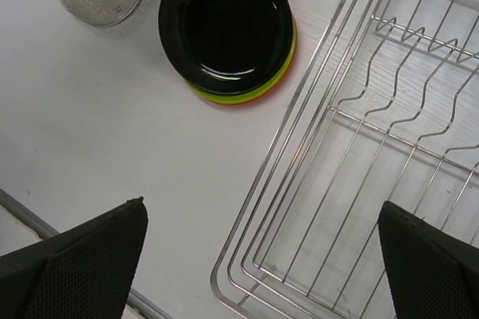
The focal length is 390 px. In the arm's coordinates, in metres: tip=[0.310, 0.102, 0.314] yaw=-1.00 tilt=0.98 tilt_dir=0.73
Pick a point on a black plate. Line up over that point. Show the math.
Black plate: pixel (228, 39)
Spot straight below the gripper: (336, 200)
Error right in the image: about -0.120 m
Error up in the image: about 0.185 m
Image right, in the arm's axes = (cos(yaw), sin(yaw)) = (cos(-1.00), sin(-1.00)) = (0.540, -0.841)
Image up, in the arm's axes = (-sin(yaw), cos(yaw)) = (0.841, 0.540)
Move = error right * image right + error up * image up = -0.120 * (0.540, -0.841) + 0.185 * (0.841, 0.540) = (0.091, 0.201) m
Target = tip + move = (0.310, 0.102) + (0.091, 0.201) = (0.401, 0.303) m
Distance to move = sqrt(0.091^2 + 0.201^2) = 0.221 m
Lined up before the move (within 0.02 m)? 0.221 >= 0.02, so no
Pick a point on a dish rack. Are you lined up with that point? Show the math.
Dish rack: pixel (444, 102)
Spot straight below the gripper: (336, 200)
Error right in the image: about 0.117 m
Error up in the image: about 0.105 m
Image right, in the arm's axes = (cos(yaw), sin(yaw)) = (cos(-1.00), sin(-1.00)) = (0.540, -0.841)
Image up, in the arm's axes = (-sin(yaw), cos(yaw)) = (0.841, 0.540)
Move = error right * image right + error up * image up = 0.117 * (0.540, -0.841) + 0.105 * (0.841, 0.540) = (0.151, -0.042) m
Target = tip + move = (0.310, 0.102) + (0.151, -0.042) = (0.461, 0.060) m
Distance to move = sqrt(0.151^2 + (-0.042)^2) = 0.157 m
Lined up (within 0.02 m)? 0.157 >= 0.02, so no
